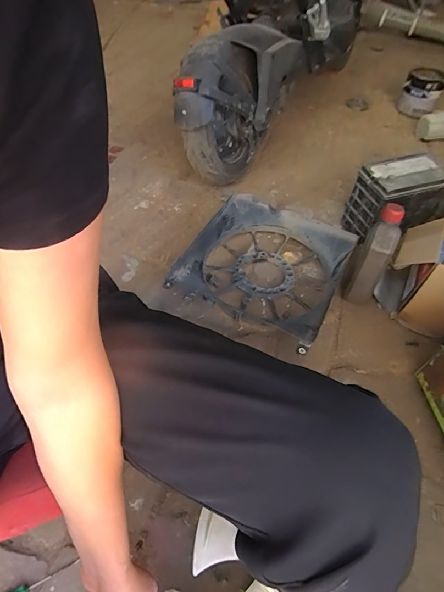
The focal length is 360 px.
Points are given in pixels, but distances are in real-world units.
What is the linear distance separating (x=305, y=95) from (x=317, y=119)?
16.5 cm

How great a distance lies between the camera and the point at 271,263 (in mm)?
978

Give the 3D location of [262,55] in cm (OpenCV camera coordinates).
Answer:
(11.7, -69.6, 103.3)

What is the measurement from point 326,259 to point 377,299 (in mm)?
163

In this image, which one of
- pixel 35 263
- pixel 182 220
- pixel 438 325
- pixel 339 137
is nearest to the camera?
pixel 35 263

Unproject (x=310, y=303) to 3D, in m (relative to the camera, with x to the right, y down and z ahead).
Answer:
(0.223, 0.020, 0.902)

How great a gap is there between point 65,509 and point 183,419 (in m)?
0.168

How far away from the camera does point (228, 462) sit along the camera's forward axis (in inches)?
10.34

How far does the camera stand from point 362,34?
2257mm

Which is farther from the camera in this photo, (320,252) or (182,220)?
(182,220)

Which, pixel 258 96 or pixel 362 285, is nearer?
pixel 362 285

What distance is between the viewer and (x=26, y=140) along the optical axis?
0.173 meters

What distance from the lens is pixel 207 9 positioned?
2.072 meters

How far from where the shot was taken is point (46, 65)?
0.527 ft

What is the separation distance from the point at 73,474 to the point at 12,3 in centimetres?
33.8

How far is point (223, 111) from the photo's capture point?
102.9 centimetres

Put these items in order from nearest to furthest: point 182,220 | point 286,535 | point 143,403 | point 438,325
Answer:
point 286,535 < point 143,403 < point 438,325 < point 182,220

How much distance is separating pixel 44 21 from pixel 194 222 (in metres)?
0.952

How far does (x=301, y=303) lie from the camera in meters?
0.910

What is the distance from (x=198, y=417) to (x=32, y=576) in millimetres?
515

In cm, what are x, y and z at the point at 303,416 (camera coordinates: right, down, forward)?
(5.6, 8.3, 24.6)

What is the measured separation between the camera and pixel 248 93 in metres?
1.032

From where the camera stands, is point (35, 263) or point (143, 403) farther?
point (143, 403)
